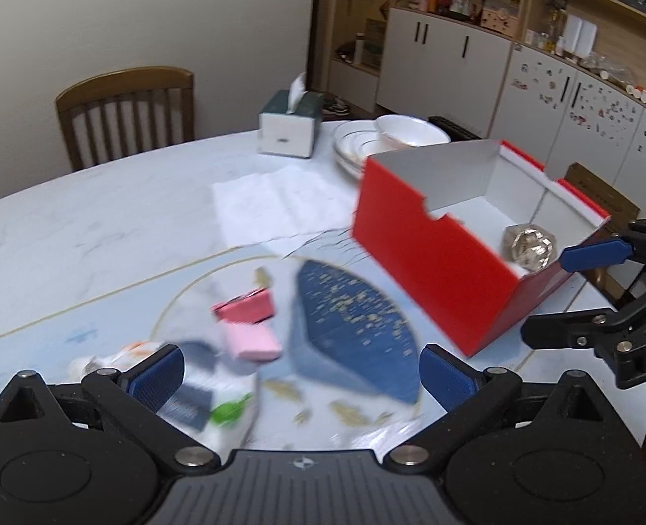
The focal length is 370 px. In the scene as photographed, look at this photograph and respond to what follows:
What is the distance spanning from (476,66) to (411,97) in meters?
0.585

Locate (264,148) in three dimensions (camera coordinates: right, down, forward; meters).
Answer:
(-0.096, -0.187, 0.577)

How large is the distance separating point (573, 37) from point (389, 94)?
1.431 m

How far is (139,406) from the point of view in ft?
0.238

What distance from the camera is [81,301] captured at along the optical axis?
12.59 inches

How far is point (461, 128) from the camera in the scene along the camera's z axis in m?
2.065

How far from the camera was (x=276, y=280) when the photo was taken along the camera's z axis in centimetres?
37.9

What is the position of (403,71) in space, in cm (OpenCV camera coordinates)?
(58.0, -134.0, 230.1)

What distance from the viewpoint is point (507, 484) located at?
48mm

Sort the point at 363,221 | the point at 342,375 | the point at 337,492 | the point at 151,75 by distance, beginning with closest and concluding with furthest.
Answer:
the point at 337,492 < the point at 342,375 < the point at 363,221 < the point at 151,75

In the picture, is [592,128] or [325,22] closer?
[592,128]

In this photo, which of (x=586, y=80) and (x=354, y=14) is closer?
(x=586, y=80)

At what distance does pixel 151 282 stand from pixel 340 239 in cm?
22.3

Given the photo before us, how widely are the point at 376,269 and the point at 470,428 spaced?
343 millimetres

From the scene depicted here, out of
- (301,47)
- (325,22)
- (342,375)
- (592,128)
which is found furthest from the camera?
(325,22)

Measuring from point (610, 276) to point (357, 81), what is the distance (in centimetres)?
233.4

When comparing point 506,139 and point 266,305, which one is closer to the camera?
point 266,305

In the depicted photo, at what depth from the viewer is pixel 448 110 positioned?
84.04 inches

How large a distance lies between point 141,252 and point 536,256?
0.487 metres

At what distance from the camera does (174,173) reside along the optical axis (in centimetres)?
51.4

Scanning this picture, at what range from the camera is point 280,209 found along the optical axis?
466 mm

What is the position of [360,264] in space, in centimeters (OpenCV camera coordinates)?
(4.3, 0.2, 41.2)

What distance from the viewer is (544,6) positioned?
145.9cm
